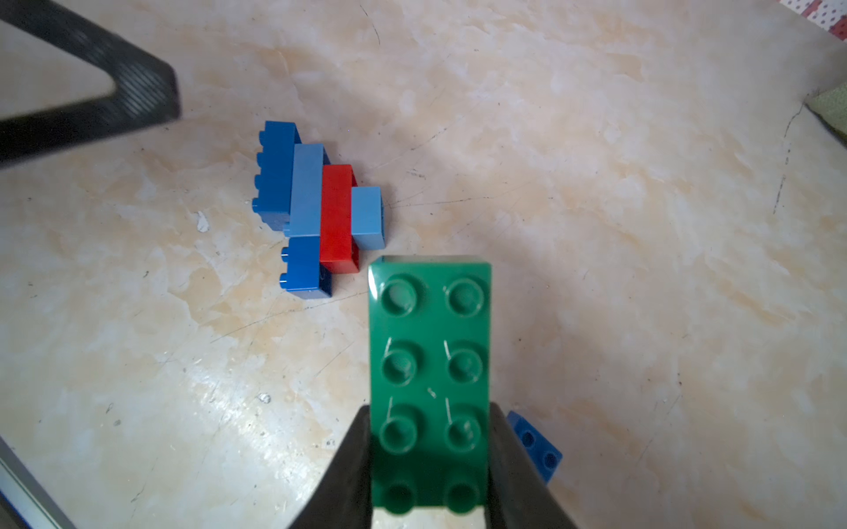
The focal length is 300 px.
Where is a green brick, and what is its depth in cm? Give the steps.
Position in the image: (430, 294)
Endpoints: (371, 385), (488, 385)
Size in pixels = 488 - 371 = 117 px
Real size ≈ 3.2 cm
Distance from the camera = focal length · real size / size in pixels = 300 · 3.2 / 117 = 8.2 cm
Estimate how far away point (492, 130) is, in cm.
25.6
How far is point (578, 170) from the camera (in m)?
0.251
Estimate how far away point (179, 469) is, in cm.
17.7
